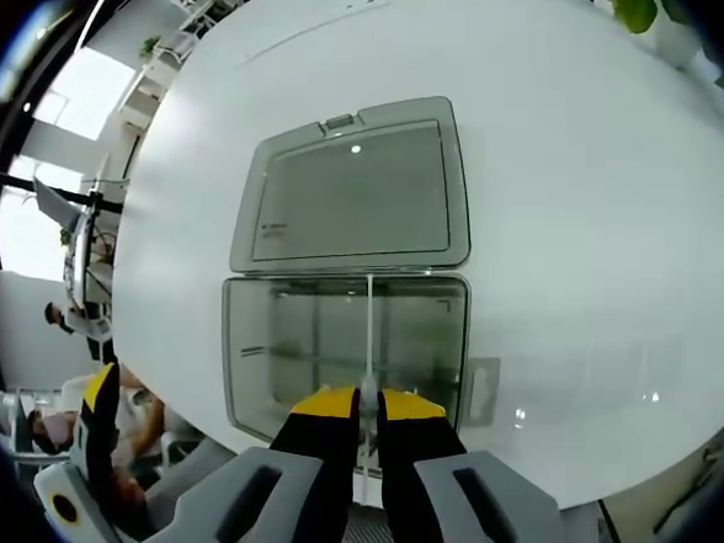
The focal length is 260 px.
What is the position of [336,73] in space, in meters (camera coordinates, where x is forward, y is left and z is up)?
(0.218, 0.028, 0.211)

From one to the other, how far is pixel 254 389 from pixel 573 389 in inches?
9.37

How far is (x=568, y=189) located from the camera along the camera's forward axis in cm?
13.0

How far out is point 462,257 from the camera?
11.8cm

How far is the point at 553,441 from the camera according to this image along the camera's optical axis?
0.114 m

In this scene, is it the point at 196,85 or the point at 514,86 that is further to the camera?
the point at 196,85

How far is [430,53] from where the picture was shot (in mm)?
180

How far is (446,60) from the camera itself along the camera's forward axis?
17.3 cm

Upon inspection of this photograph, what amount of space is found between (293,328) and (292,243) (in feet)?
0.226

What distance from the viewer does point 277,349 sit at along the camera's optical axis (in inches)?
7.96

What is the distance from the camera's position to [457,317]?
0.153 meters

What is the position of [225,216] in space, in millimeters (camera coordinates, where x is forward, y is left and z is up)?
(250, 147, 60)

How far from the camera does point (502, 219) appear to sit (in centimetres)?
14.8

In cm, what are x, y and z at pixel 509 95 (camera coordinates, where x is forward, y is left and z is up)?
(15.0, -11.8, 14.3)

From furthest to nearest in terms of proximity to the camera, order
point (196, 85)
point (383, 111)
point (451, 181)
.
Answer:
1. point (196, 85)
2. point (383, 111)
3. point (451, 181)

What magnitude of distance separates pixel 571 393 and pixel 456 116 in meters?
0.217

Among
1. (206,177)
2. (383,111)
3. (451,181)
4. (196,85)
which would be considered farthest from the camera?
(196,85)

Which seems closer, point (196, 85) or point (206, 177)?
point (206, 177)

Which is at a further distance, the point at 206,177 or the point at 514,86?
the point at 206,177

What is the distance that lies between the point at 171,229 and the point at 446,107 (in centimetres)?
37.6

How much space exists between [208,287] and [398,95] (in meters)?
0.268

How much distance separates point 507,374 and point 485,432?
44 mm

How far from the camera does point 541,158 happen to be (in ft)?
0.456
